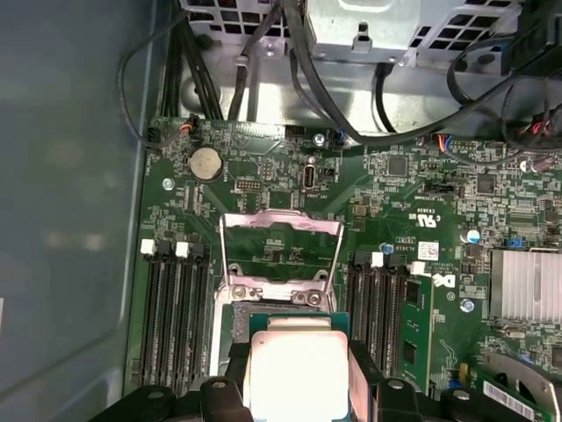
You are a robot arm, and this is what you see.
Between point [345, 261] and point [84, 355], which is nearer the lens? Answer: point [84, 355]
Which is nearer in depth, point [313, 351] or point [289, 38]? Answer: point [313, 351]
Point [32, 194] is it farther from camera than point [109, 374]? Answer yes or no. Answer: no
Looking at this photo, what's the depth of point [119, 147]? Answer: 19.4 cm
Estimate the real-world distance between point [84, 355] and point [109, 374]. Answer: 3.8 cm
